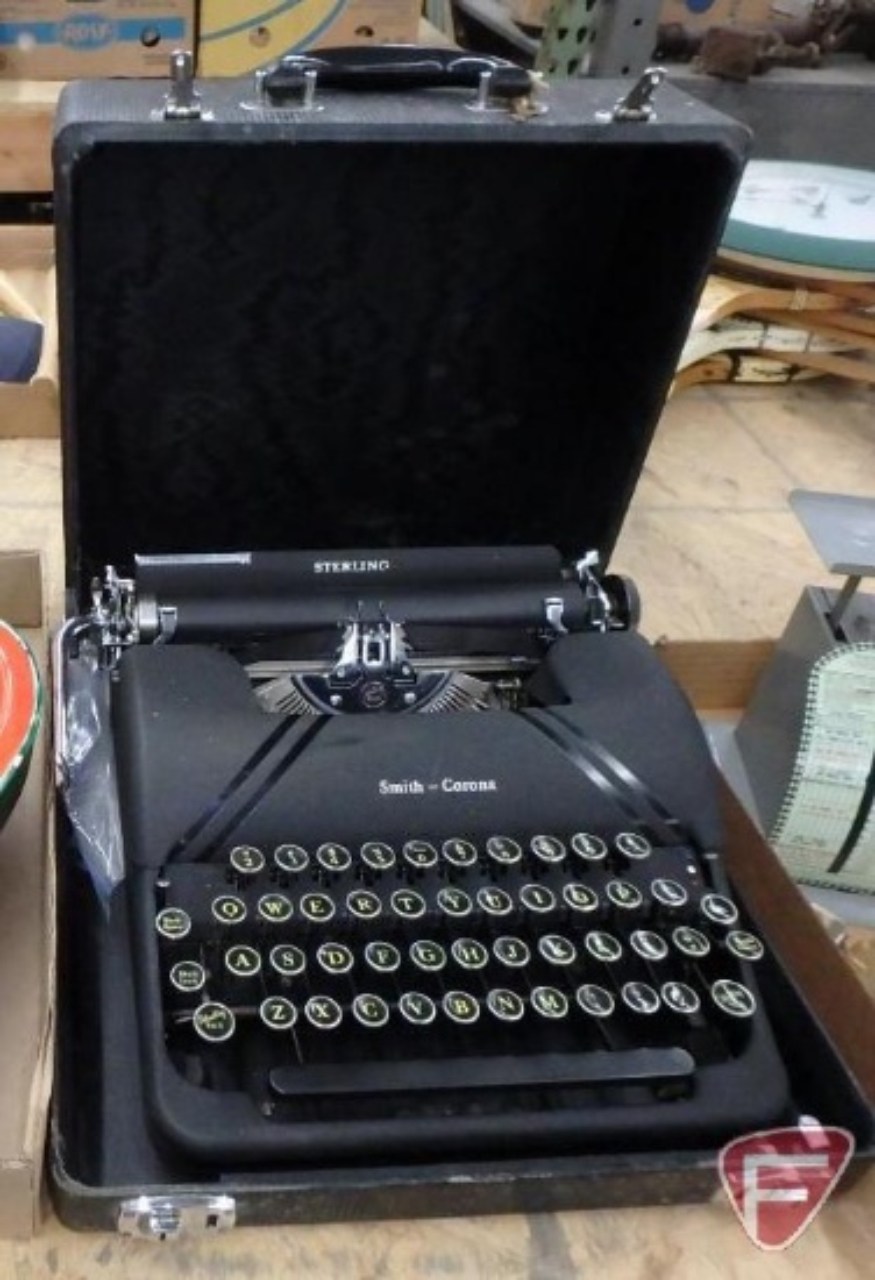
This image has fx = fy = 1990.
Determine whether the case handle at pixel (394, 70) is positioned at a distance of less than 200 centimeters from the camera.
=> Yes
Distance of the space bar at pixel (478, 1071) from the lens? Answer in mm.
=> 845 millimeters
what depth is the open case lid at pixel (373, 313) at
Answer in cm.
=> 100.1 centimeters
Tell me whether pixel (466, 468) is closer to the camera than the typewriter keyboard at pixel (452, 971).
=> No
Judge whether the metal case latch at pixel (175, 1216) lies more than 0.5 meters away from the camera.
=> Yes
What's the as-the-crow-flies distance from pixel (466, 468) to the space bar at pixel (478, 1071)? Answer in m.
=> 0.363 meters
